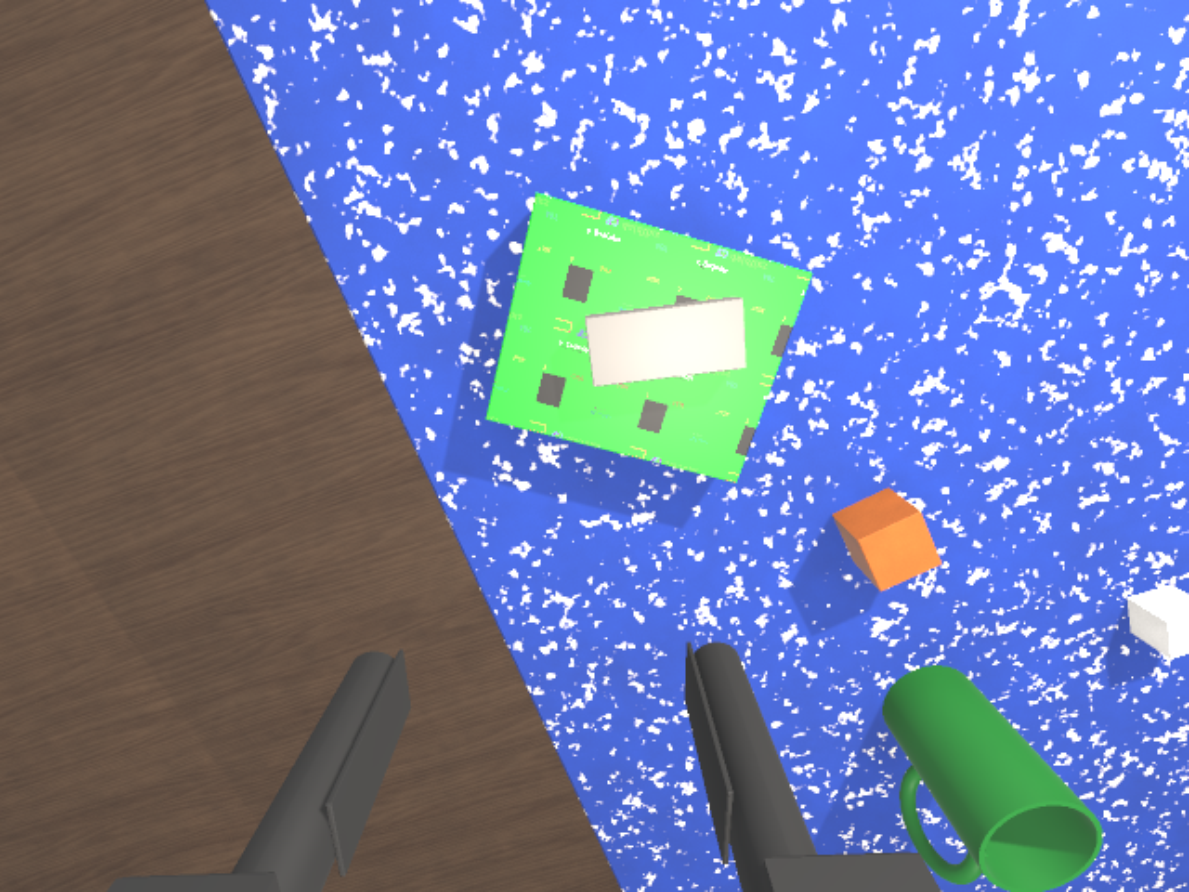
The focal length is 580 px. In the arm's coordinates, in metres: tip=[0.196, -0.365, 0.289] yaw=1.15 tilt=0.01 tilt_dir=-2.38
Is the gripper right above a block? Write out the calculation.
Block: at (666, 341)
Going straight down, the gripper lands at: (571, 424)
Error right in the picture ≈ 0.049 m
Error up in the picture ≈ 0.047 m
Picture right, in the arm's axes = (cos(yaw), sin(yaw)) = (cos(1.15), sin(1.15)) = (0.408, 0.913)
Picture up, in the arm's axes = (-sin(yaw), cos(yaw)) = (-0.913, 0.408)
Move = error right × picture right + error up × picture up = 0.049 × (0.408, 0.913) + 0.047 × (-0.913, 0.408) = (-0.023, 0.064) m
New position = tip + move = (0.196, -0.365) + (-0.023, 0.064) = (0.173, -0.301) m
Distance to move = √((-0.023)² + 0.064²) = 0.068 m
Lined up (within 0.02 m)? 0.068 ≥ 0.02, so no
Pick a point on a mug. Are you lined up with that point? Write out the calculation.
Mug: at (985, 787)
Going straight down, the gripper lands at: (571, 424)
Error right in the picture ≈ 0.228 m
Error up in the picture ≈ -0.199 m
Picture right, in the arm's axes = (cos(yaw), sin(yaw)) = (cos(1.15), sin(1.15)) = (0.408, 0.913)
Picture up, in the arm's axes = (-sin(yaw), cos(yaw)) = (-0.913, 0.408)
Move = error right × picture right + error up × picture up = 0.228 × (0.408, 0.913) + (-0.199) × (-0.913, 0.408) = (0.275, 0.127) m
New position = tip + move = (0.196, -0.365) + (0.275, 0.127) = (0.471, -0.238) m
Distance to move = √(0.275² + 0.127²) = 0.303 m
Lined up (within 0.02 m)? 0.303 ≥ 0.02, so no
